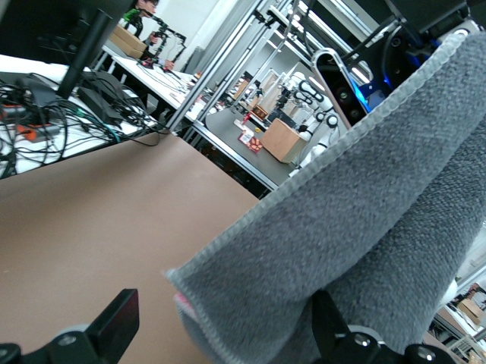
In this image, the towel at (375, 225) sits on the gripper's right.
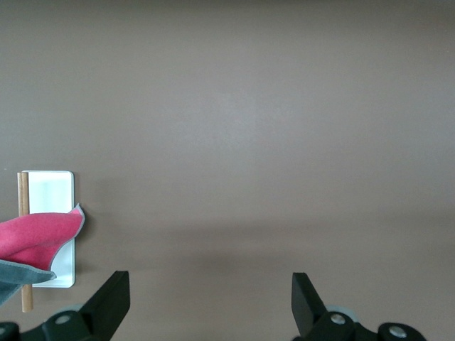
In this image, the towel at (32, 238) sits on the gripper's left.
